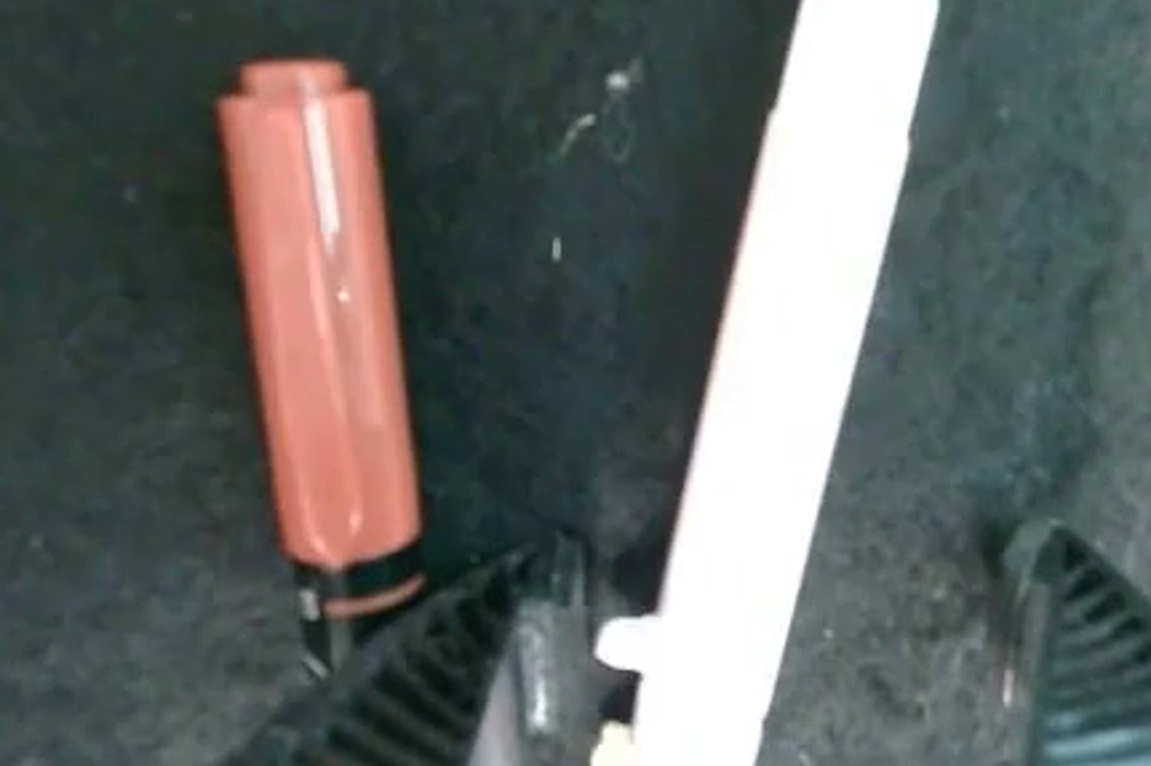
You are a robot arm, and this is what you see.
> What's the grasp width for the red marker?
~0.013 m
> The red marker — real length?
~0.051 m
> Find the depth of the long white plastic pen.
~0.109 m
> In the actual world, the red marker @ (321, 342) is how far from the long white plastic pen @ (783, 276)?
~0.041 m
